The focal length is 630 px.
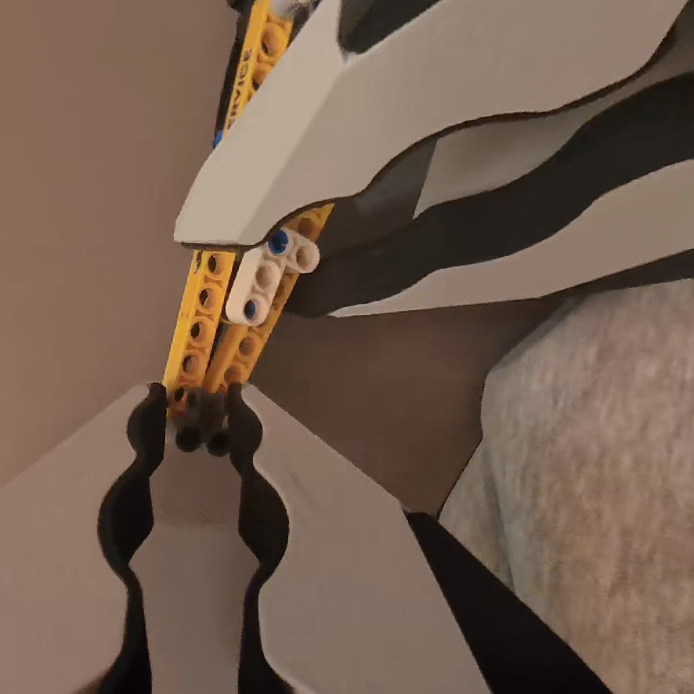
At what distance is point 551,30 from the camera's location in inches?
3.79

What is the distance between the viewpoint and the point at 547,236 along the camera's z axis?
0.430 feet

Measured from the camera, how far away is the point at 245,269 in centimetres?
14.7

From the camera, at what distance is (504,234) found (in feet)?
0.45

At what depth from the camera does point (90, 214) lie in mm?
167

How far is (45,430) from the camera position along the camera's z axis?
0.16 metres

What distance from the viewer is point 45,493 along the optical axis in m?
0.09

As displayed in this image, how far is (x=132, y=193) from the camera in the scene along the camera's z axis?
0.17m
